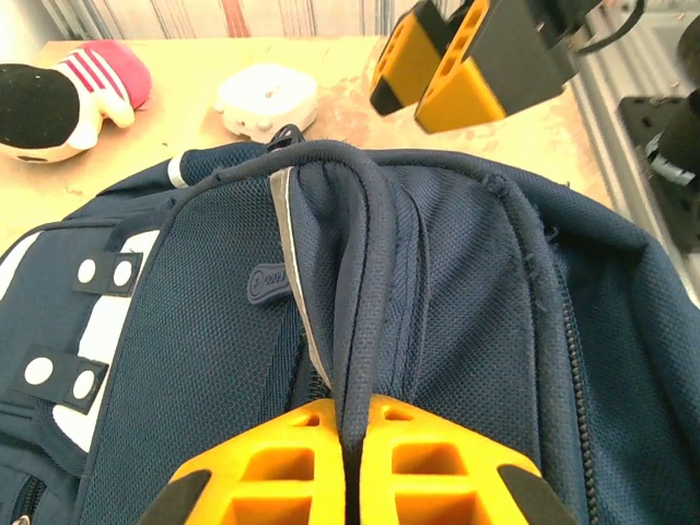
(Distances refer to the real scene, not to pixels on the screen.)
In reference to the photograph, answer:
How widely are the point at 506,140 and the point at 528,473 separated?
43.6 cm

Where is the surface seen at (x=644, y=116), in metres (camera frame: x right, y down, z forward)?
(0.304, -0.149, 0.433)

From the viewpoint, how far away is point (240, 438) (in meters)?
0.073

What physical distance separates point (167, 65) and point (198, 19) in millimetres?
136

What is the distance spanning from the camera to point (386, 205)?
0.096 meters

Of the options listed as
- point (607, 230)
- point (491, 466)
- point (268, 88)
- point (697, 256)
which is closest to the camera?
point (491, 466)

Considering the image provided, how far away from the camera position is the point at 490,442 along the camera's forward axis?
0.069m

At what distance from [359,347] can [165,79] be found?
0.571 meters

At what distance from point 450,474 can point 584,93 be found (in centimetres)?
53.1

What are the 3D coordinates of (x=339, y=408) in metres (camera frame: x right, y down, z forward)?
(-0.001, 0.026, 0.076)

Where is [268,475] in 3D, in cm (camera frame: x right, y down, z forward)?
(-1.3, 3.6, 7.2)

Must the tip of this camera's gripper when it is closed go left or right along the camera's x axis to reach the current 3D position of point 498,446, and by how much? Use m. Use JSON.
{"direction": "right", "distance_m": 0.022}

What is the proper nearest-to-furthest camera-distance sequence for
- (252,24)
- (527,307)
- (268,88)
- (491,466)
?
(491,466) < (527,307) < (268,88) < (252,24)

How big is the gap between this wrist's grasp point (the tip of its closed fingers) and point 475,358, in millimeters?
36

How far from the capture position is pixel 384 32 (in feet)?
2.077

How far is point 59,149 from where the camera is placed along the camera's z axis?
0.413 metres

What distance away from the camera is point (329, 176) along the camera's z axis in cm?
11.6

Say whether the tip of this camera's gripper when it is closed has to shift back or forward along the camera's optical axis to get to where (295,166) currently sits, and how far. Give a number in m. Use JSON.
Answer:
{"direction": "forward", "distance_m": 0.032}

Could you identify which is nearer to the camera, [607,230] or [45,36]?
[607,230]

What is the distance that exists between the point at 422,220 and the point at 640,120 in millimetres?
432

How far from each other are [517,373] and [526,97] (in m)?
0.149

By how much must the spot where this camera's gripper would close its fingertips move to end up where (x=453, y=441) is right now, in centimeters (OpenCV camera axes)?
(1.6, -0.5, -2.3)

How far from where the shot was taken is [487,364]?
10.7cm

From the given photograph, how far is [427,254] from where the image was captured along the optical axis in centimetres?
12.1

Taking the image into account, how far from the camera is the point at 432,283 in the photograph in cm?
11.9

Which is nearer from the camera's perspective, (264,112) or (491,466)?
(491,466)

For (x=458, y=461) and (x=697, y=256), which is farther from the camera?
(x=697, y=256)
